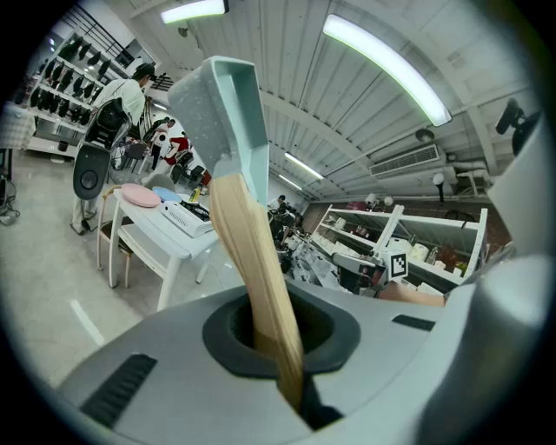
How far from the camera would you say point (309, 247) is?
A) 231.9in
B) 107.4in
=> B
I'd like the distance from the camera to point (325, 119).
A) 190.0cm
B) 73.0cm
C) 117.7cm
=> A
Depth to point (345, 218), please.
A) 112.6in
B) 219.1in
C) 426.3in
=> A
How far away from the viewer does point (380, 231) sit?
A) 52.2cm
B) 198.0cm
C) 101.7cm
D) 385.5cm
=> B
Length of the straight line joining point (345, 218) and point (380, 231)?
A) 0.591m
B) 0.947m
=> B
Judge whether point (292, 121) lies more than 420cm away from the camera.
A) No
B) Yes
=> A
